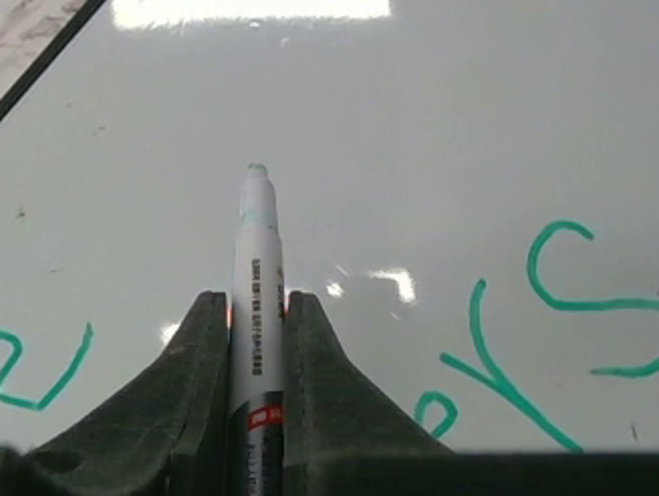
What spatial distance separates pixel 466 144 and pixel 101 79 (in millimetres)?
135

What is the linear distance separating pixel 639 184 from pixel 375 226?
0.093 metres

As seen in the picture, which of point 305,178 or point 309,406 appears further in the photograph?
point 305,178

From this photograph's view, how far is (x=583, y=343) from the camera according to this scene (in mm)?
274

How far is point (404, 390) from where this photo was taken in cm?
27.5

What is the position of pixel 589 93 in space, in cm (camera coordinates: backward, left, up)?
(-28.1, -9.2, 5.5)

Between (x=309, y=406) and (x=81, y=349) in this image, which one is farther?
(x=81, y=349)

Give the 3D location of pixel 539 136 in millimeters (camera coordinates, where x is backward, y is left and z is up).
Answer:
(-280, -74, 40)

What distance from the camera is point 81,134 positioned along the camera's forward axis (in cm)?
28.6

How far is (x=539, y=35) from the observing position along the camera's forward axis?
0.283m

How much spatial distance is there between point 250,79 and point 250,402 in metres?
0.191

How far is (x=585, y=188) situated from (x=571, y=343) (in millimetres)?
54

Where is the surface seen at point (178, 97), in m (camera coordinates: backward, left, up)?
(-0.285, 0.055, 0.055)

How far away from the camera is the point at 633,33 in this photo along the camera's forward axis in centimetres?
28.2

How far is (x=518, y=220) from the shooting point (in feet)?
0.912

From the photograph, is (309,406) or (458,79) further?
(458,79)

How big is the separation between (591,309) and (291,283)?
0.103 metres

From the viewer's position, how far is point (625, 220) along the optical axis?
0.908 ft

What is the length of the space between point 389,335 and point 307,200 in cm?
5.5

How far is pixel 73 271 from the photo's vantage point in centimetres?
28.2

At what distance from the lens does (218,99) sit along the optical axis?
0.285m
